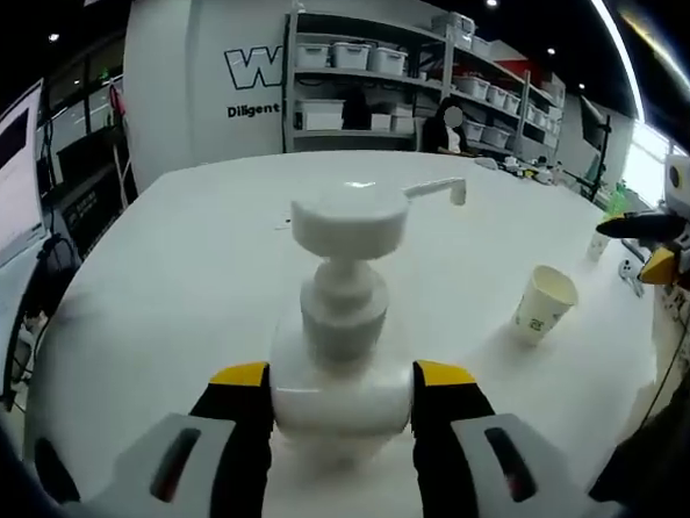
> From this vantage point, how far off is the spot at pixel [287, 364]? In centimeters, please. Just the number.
8.9
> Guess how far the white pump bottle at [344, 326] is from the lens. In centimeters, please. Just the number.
7.3
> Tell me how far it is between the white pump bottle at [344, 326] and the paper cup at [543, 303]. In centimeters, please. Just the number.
24.6
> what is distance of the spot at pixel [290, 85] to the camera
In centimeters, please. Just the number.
158.4
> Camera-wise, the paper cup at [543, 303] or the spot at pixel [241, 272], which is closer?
paper cup at [543, 303]
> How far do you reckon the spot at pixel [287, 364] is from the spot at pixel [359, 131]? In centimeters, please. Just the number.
244.8
